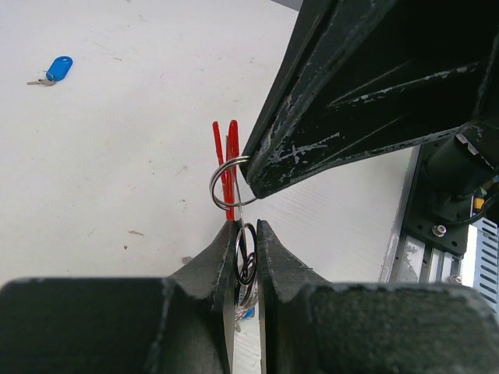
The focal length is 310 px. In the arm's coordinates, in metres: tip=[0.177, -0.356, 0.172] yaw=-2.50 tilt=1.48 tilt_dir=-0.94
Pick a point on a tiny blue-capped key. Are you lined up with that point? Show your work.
Tiny blue-capped key: at (59, 68)
Where the gripper would land if it went straight down: (250, 227)
Error right in the picture ≈ -0.234 m
Error up in the picture ≈ 0.276 m
Picture right, in the arm's axes = (cos(yaw), sin(yaw)) = (cos(-2.50), sin(-2.50)) = (-0.801, -0.598)
Picture up, in the arm's axes = (-sin(yaw), cos(yaw)) = (0.598, -0.801)
Move = error right × picture right + error up × picture up = -0.234 × (-0.801, -0.598) + 0.276 × (0.598, -0.801) = (0.352, -0.081) m
New position = tip + move = (0.177, -0.356) + (0.352, -0.081) = (0.529, -0.437) m
Distance to move = √(0.352² + (-0.081)²) = 0.361 m
Lined up (within 0.02 m)? 0.361 ≥ 0.02, so no
